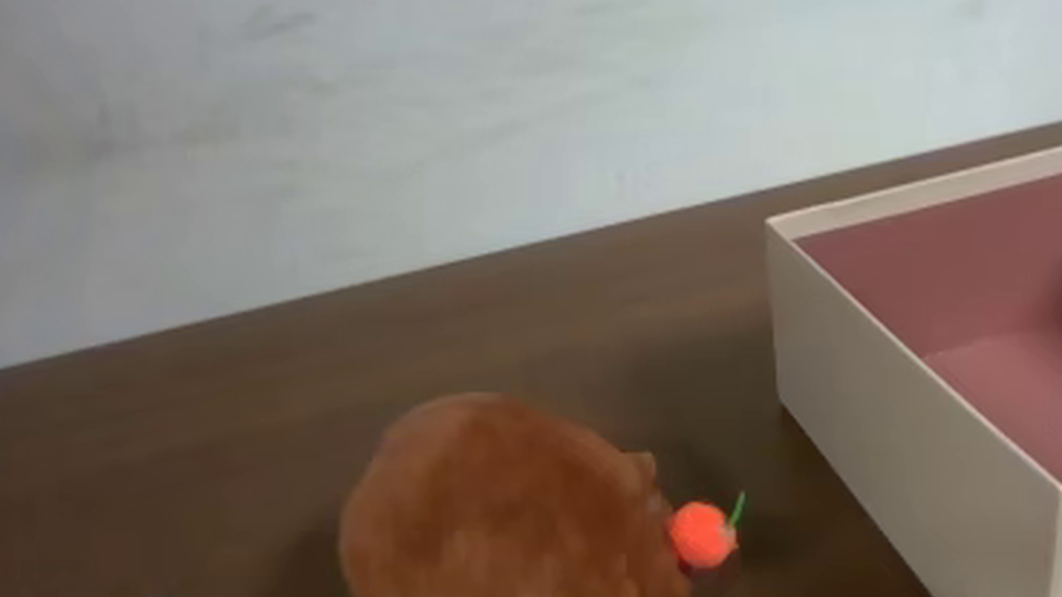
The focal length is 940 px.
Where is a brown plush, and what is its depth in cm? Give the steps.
Position in the image: (506, 517)
Edge pixels: (343, 569), (669, 506)
Size in the image = sqrt((669 - 343)^2 + (569 - 506)^2) = 332 px
Actual size ≈ 10.6 cm
Depth = focal length * actual size / size in the image = 940 * 10.6 / 332 = 30.0 cm
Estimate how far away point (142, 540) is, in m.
0.406
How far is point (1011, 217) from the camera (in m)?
0.426
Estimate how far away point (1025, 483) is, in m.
0.246
